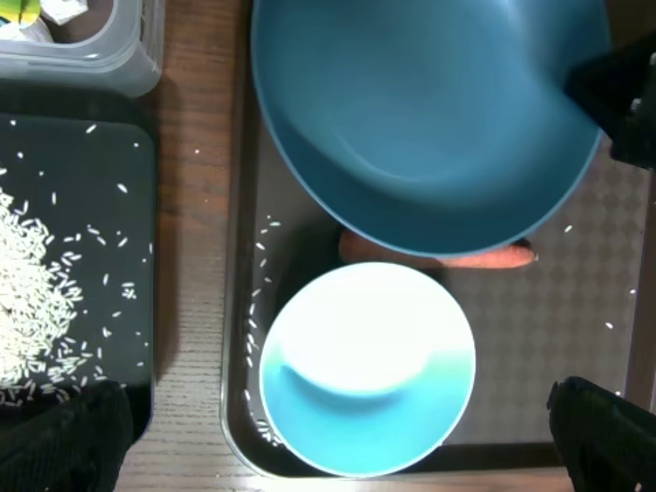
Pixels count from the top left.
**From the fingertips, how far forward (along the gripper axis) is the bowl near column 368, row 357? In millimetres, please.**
153 millimetres

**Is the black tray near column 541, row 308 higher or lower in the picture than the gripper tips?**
Higher

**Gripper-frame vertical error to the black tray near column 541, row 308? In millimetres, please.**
Down: 99 millimetres

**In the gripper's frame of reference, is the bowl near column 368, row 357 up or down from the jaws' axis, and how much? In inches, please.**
Down: 4.6 inches

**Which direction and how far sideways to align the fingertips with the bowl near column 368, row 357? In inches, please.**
Right: 0.8 inches

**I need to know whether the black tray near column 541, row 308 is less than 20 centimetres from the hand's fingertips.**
No

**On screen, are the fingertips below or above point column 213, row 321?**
Below

